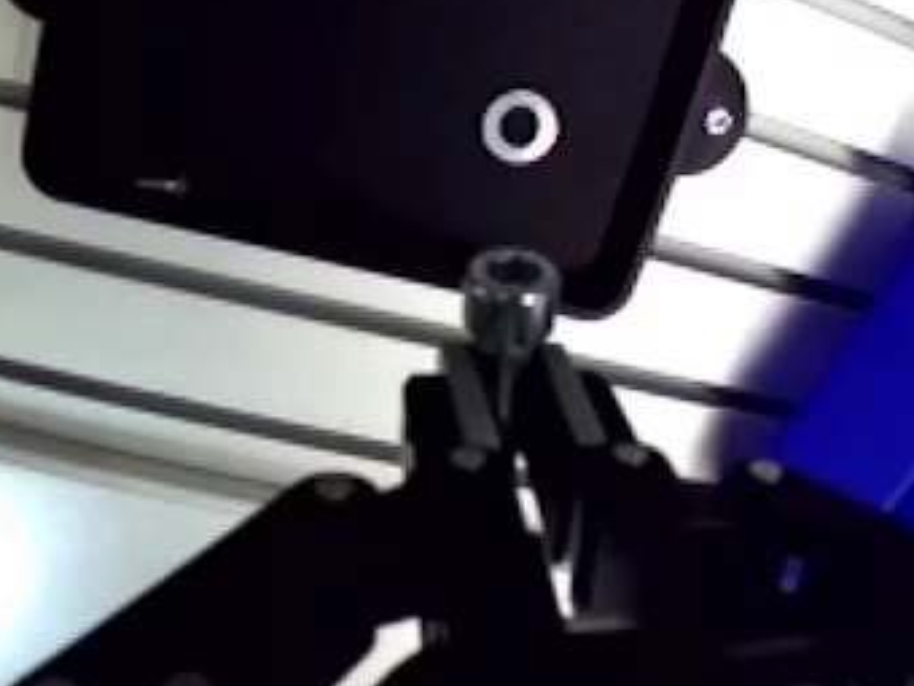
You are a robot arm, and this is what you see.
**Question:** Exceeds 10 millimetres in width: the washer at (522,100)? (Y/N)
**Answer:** Y

